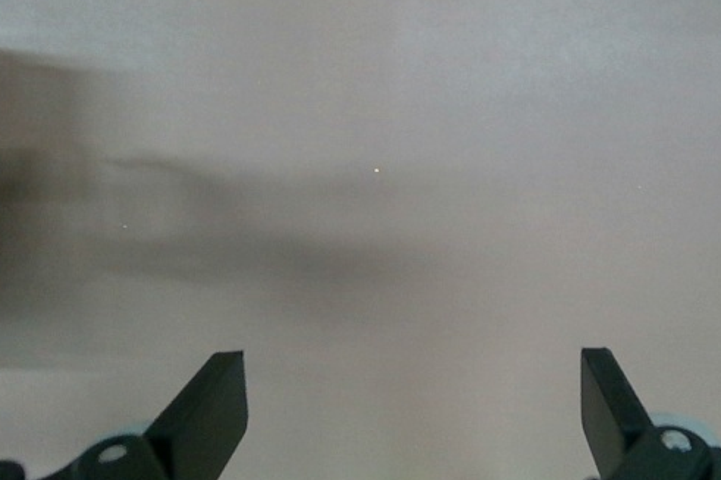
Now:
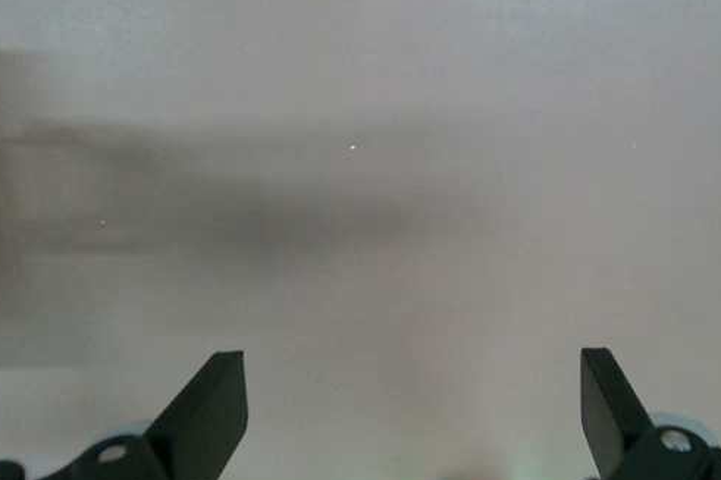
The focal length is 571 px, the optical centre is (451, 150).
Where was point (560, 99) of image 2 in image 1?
[574, 138]
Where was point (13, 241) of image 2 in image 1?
[33, 239]
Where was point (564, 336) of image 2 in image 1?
[564, 367]
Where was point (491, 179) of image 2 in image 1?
[505, 210]
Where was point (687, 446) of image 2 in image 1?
on the gripper
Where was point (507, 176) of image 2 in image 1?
[520, 208]
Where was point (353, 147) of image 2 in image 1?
[377, 170]
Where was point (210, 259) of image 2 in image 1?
[227, 269]
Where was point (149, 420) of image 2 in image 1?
on the gripper
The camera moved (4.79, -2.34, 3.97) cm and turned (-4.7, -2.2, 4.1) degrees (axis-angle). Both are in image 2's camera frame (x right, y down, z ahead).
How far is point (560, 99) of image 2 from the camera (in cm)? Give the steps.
In image 1: (574, 138)
Lens distortion: small
Without the rotation = (574, 138) rotated by (4.7, 2.2, -4.1) degrees = (595, 81)
Shift in x = 595 - 560 = 35 px
Pixels from centre = 595 - 451 = 144 px
Depth = (focal length * move right - pixels from centre * move ahead) / shift = (571 * 4.79 - 144 * 3.97) / 35 = (2735.09 - 571.68) / 35 = 2163.41 / 35 = 61.8 cm
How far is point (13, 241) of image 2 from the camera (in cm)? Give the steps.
In image 1: (33, 239)
Lens distortion: small
Without the rotation = (33, 239) rotated by (4.7, 2.2, -4.1) degrees = (76, 218)
Shift in x = 76 - 13 = 63 px
Pixels from centre = 76 - 451 = -375 px
Depth = (focal length * move right - pixels from centre * move ahead) / shift = (571 * 4.79 - (-375) * 3.97) / 63 = (2735.09 - (-1488.75)) / 63 = 4223.84 / 63 = 67.0 cm
